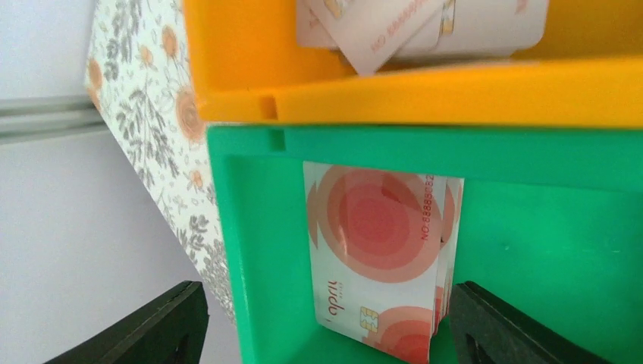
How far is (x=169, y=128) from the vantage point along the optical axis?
27.2 cm

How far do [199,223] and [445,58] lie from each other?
0.246 meters

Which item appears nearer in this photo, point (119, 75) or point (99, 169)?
point (119, 75)

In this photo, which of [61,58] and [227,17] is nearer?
[227,17]

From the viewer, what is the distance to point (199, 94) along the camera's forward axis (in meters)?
0.108

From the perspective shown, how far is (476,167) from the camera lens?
0.222 feet

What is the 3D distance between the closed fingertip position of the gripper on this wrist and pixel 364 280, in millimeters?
49

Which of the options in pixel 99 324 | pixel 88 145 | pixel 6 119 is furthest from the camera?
pixel 88 145

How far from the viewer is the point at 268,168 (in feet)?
0.419

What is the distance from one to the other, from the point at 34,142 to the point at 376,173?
377 mm

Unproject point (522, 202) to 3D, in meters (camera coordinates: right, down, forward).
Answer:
(0.080, 0.008, 0.131)

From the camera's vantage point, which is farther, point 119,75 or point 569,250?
point 119,75

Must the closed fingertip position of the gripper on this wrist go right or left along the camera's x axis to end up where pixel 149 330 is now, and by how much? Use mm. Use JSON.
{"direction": "left", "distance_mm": 37}

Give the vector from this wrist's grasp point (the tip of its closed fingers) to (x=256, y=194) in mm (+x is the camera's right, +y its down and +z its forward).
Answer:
(-27, -29, 30)

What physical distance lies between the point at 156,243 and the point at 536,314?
33.8 centimetres

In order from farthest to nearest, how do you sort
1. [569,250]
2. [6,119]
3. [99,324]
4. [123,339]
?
[6,119]
[99,324]
[569,250]
[123,339]

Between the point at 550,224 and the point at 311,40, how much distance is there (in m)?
0.116

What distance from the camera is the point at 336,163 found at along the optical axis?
0.288 ft

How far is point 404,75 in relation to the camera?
7.0 cm

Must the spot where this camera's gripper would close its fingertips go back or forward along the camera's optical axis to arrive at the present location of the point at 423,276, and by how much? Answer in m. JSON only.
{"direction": "forward", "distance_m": 0.030}

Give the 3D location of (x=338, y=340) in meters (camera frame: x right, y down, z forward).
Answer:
(0.008, 0.077, 0.157)

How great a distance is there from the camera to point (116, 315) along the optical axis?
290mm

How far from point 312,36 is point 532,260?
0.413 ft

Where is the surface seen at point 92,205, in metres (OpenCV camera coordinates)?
(-0.233, 0.025, 0.329)

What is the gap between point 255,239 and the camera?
0.128 metres

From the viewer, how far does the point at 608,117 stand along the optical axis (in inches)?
2.02

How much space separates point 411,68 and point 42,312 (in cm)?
33.2
